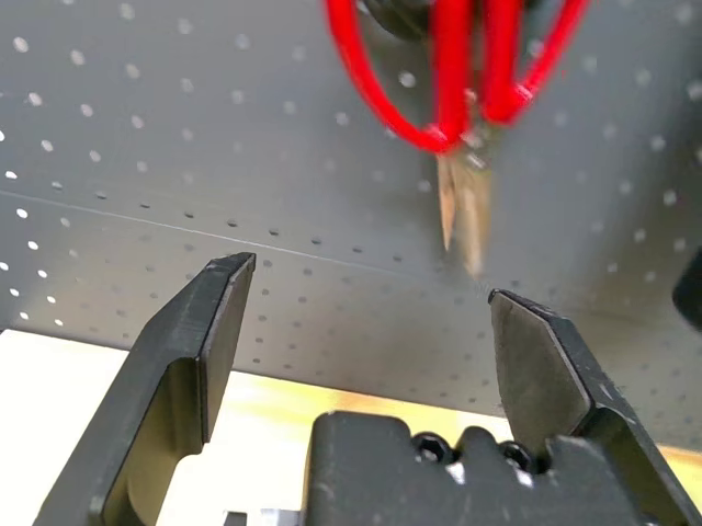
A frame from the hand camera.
- the spot at (429, 277) depth: 252 mm.
- the spot at (174, 224) depth: 239 mm.
- the spot at (302, 332) depth: 291 mm.
- the spot at (477, 479) depth: 58 mm.
- the spot at (683, 456) depth: 324 mm.
- the spot at (78, 390) depth: 295 mm.
- the spot at (324, 206) depth: 225 mm.
